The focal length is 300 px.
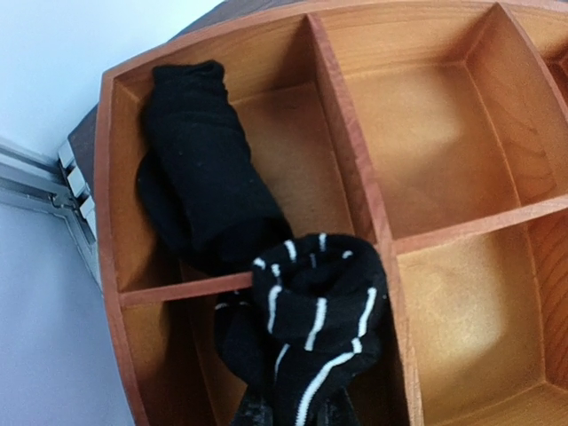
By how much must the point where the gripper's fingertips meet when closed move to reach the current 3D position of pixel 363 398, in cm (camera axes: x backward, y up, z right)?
(-1.5, -2.2, 2.9)

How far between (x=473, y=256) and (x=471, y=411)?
73 millimetres

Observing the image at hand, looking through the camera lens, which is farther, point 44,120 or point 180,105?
point 44,120

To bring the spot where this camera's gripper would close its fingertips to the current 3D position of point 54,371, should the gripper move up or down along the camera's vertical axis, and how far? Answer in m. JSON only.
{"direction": "down", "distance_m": 0.027}

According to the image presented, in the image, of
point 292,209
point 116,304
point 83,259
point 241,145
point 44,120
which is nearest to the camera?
point 116,304

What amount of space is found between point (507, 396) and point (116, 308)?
0.551 feet

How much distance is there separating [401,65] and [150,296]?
14.5 centimetres

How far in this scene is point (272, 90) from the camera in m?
0.133

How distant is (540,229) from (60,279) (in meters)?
0.276

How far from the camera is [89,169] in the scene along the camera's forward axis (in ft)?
0.490

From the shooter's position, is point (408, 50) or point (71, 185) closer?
point (408, 50)

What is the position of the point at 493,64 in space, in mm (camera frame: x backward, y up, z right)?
(-103, 72, 93)

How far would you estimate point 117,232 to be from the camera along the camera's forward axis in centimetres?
8.9

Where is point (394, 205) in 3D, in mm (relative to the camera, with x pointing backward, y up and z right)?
(-120, 7, 43)

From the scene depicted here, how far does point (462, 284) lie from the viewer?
111 millimetres

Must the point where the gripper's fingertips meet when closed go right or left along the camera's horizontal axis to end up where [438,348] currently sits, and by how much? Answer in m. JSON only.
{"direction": "right", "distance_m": 0.061}

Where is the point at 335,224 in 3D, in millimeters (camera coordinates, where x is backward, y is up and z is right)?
(-122, -1, 18)

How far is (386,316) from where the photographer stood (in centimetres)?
7.7

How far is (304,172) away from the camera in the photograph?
0.416 ft

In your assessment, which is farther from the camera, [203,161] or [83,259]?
[83,259]

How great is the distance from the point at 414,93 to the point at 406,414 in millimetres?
132

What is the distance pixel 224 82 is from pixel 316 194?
6.4 centimetres

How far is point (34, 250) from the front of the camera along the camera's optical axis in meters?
0.149

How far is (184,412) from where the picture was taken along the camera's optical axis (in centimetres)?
9.5

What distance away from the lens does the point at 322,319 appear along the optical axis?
0.063 m

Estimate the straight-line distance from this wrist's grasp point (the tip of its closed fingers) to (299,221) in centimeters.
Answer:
6.0

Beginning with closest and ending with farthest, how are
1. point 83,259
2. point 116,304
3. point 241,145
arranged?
point 116,304
point 241,145
point 83,259
